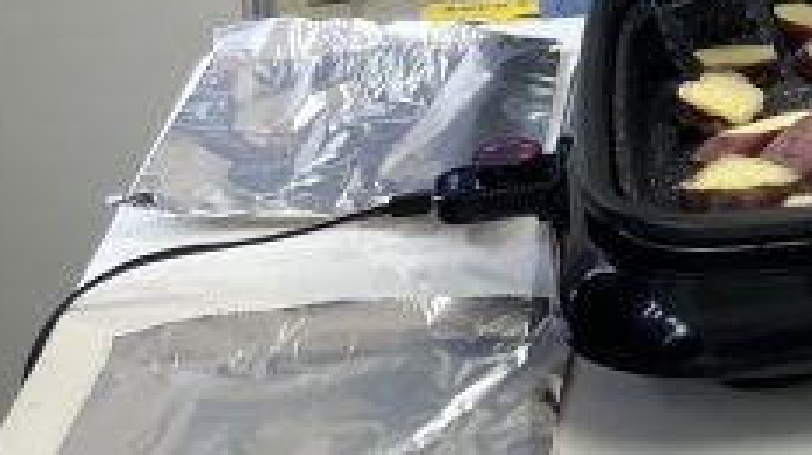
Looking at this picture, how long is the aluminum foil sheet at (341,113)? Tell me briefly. A ruler laid along the aluminum foil sheet at (341,113) would read about 0.28 m.
